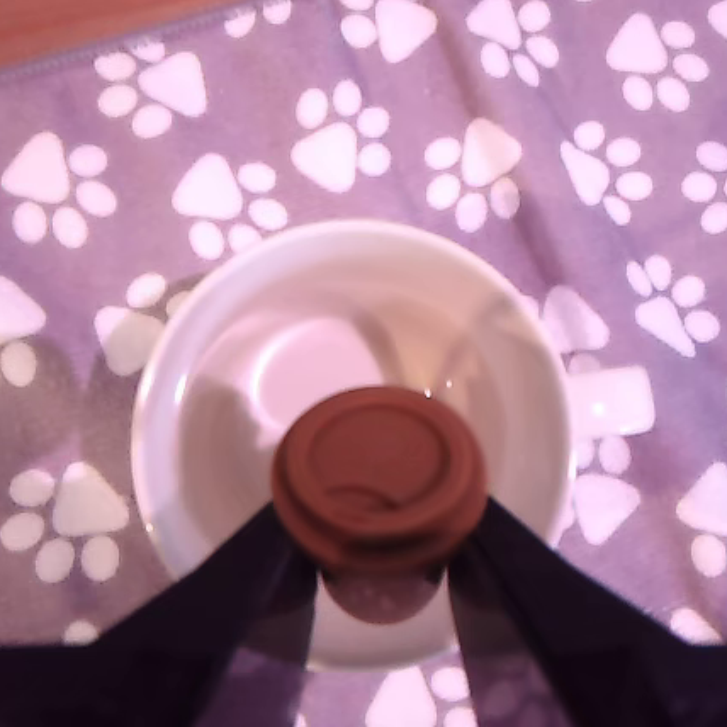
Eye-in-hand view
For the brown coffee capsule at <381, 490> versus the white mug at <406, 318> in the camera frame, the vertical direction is down.
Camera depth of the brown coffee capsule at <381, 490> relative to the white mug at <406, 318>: closer.
